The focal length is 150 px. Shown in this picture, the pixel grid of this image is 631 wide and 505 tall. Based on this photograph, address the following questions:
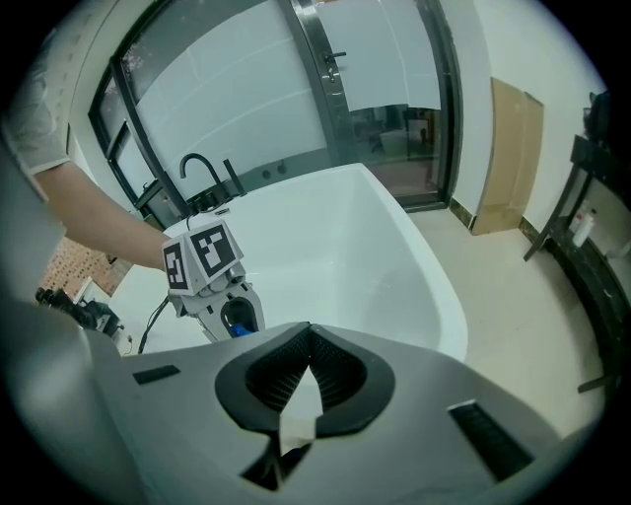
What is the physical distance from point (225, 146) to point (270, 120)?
396mm

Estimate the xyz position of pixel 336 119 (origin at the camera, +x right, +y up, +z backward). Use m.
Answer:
(0.131, 0.790, -0.698)

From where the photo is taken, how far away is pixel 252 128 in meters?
0.777

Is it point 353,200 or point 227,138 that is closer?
point 353,200

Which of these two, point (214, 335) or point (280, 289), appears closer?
point (214, 335)

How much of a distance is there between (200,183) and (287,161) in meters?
0.840

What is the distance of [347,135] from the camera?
0.763 meters

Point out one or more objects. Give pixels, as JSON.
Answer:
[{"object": "white wall", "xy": [513, 50]}, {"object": "cardboard panel", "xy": [515, 159]}, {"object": "black rack", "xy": [592, 159]}]

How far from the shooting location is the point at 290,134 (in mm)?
805

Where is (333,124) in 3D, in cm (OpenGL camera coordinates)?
(11.6, 77.2, -72.3)

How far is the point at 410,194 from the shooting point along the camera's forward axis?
0.980 m

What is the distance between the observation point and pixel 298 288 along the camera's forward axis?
0.744 metres

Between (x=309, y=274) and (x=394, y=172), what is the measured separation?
36.06 inches

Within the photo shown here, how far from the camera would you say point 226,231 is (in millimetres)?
186

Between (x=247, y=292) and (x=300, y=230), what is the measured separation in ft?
1.649

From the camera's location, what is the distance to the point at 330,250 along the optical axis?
0.742 metres

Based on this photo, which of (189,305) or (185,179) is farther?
(185,179)

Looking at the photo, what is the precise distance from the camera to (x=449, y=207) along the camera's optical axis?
3.053ft
